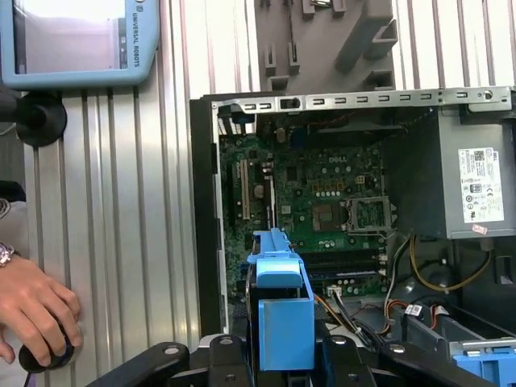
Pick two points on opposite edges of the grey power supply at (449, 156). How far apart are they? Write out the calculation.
True size ≈ 13.8 cm
Opposite edges: (446, 107), (454, 238)
Size in pixels = √((454 − 446)² + (238 − 107)²) = 131 px
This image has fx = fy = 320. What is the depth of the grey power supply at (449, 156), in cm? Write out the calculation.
Distance = focal length × true size ÷ size in pixels = 320 × 13.8 ÷ 131 = 33.7 cm
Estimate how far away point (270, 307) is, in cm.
11.7
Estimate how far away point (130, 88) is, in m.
0.49
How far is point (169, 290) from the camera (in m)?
0.48
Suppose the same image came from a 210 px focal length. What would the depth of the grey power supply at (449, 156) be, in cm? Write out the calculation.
Distance = focal length × true size ÷ size in pixels = 210 × 13.8 ÷ 131 = 22.1 cm
